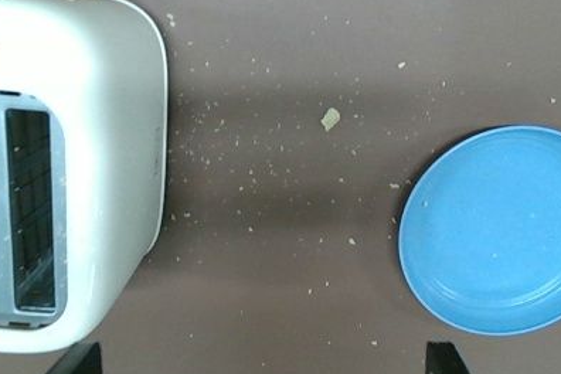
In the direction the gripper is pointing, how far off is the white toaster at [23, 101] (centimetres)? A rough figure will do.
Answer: 15 centimetres
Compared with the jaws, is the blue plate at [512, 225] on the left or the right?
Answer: right
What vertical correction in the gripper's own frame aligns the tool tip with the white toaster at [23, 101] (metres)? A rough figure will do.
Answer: 0.07 metres up
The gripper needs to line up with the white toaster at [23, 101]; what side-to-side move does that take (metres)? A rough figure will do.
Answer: 0.15 metres to the left
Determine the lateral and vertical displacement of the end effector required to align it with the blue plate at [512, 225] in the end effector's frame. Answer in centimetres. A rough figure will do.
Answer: 20 centimetres to the right / 4 centimetres down
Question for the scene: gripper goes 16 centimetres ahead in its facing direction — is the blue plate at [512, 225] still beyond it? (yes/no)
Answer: yes
